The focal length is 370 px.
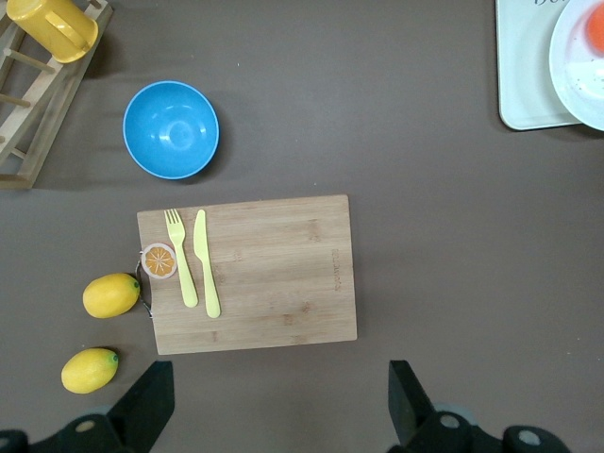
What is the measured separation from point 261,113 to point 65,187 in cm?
33.2

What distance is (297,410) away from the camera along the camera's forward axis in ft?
2.053

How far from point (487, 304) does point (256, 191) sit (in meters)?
0.423

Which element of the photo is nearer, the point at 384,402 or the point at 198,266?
the point at 198,266

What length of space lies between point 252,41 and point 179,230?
30.9 cm

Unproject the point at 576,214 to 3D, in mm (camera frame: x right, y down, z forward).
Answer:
(439, -26, 586)

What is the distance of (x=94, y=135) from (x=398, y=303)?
1.811 ft

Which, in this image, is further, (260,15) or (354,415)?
(354,415)

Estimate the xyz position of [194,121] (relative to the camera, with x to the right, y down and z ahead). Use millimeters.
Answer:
(-166, -164, 548)

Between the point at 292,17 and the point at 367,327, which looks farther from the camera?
the point at 367,327

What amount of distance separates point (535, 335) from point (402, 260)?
0.265 meters

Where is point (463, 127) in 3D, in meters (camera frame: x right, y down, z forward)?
(0.248, -0.160, 0.568)

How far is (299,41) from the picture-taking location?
54.9cm

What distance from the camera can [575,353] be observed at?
616mm

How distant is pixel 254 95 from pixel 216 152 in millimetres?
104

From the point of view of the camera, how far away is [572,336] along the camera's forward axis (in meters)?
0.612

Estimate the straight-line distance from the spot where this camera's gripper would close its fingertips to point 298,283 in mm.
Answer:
421

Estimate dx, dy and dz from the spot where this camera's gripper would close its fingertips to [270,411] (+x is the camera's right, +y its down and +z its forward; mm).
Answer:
(-49, 250, 462)

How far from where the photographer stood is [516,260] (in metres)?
0.595

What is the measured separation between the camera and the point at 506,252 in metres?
0.593

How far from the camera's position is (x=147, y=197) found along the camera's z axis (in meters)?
0.577

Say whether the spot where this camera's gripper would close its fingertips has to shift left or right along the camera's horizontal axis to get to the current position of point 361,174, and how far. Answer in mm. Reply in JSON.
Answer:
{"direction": "right", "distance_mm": 100}

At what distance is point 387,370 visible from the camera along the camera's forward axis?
617mm

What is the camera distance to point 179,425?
628 millimetres

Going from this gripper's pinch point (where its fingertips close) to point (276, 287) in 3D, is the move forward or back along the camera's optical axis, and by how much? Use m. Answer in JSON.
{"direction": "forward", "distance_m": 0.421}
